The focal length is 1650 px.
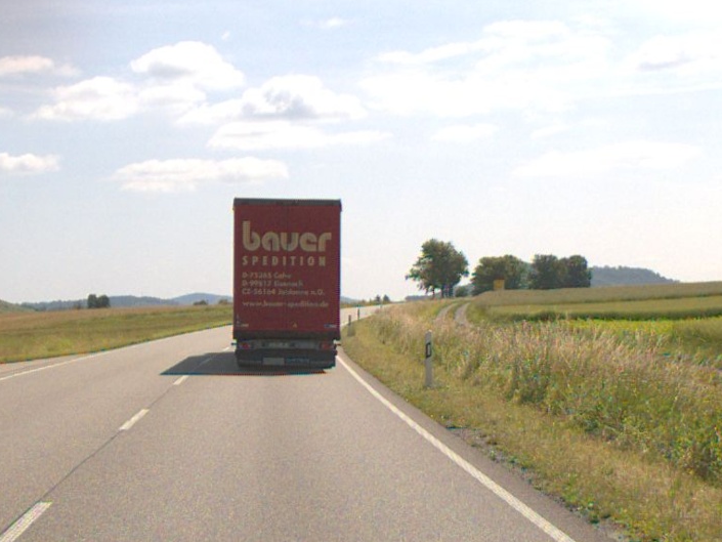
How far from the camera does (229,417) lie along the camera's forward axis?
75.7 ft

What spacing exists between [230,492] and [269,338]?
28.2 metres

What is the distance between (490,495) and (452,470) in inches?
84.8

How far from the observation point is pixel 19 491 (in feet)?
45.0

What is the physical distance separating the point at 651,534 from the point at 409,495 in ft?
9.29

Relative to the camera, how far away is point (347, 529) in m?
11.6

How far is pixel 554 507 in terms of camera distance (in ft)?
42.9

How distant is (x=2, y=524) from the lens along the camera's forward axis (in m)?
11.6

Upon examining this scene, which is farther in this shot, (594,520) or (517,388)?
(517,388)

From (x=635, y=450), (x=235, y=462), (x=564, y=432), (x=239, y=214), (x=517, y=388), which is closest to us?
(x=235, y=462)

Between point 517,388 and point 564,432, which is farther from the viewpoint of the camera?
point 517,388

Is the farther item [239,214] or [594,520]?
[239,214]

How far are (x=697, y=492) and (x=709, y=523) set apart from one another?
95.7 inches

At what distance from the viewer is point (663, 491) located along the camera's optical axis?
46.6 ft

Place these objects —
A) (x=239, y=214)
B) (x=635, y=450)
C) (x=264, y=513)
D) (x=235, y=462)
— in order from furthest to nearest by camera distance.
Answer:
1. (x=239, y=214)
2. (x=635, y=450)
3. (x=235, y=462)
4. (x=264, y=513)

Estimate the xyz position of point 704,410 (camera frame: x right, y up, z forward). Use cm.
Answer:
(385, -149, 1875)

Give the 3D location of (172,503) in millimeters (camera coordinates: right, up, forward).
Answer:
(-1490, -1753, 13005)

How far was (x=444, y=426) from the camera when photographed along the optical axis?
71.7 ft

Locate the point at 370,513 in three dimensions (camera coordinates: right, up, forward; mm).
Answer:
(71, -1749, 12498)

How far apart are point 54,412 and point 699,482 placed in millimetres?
12207

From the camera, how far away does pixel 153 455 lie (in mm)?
17139

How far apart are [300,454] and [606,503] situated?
4.91m

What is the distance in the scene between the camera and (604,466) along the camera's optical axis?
52.5 feet
